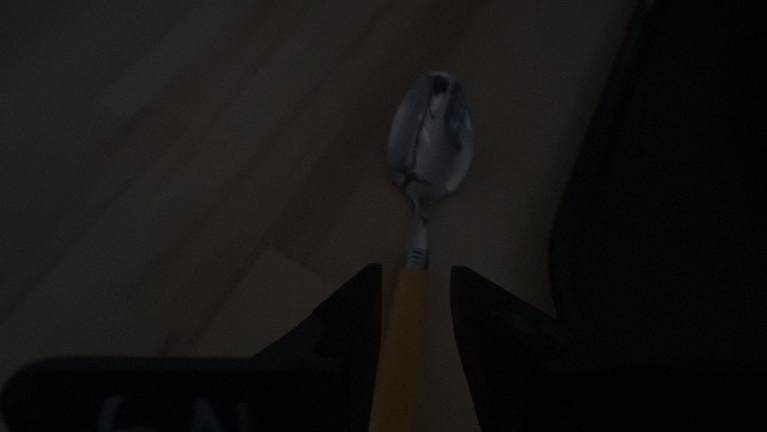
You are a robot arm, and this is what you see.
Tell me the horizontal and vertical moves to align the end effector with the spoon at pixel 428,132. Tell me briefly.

0.9 cm to the right and 3.2 cm up should do it.

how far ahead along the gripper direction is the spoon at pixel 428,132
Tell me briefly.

About 8.8 cm along the axis.

